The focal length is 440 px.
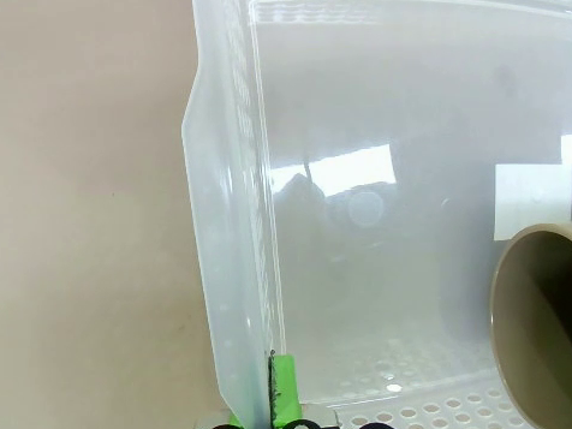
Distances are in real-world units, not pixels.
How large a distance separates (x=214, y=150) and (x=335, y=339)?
143mm

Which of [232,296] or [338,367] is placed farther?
[338,367]

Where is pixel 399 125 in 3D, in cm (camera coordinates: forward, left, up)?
(19.1, -5.2, 4.0)

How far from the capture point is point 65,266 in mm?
213

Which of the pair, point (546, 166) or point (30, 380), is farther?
point (30, 380)

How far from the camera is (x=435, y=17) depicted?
0.175 meters

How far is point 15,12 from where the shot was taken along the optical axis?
187 millimetres

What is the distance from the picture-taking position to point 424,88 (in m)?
0.187

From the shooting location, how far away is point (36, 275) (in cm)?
21.5

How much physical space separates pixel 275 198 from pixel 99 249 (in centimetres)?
9.5

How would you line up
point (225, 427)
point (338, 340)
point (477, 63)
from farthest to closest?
point (338, 340) → point (477, 63) → point (225, 427)

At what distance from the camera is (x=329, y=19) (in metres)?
0.178

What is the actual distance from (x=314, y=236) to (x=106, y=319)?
121mm

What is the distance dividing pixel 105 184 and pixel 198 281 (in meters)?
0.068

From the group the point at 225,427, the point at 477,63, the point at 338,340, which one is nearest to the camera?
the point at 225,427

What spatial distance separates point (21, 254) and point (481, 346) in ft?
0.862

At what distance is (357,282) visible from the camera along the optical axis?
21.0 cm

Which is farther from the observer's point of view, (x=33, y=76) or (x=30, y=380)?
(x=30, y=380)

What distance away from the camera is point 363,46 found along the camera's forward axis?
183mm

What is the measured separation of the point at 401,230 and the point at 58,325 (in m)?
0.194

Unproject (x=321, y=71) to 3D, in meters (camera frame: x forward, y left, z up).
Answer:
(0.185, -0.016, 0.063)

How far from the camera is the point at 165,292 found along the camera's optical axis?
21.4 centimetres

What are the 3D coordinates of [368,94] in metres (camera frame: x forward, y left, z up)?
(0.188, -0.037, 0.054)
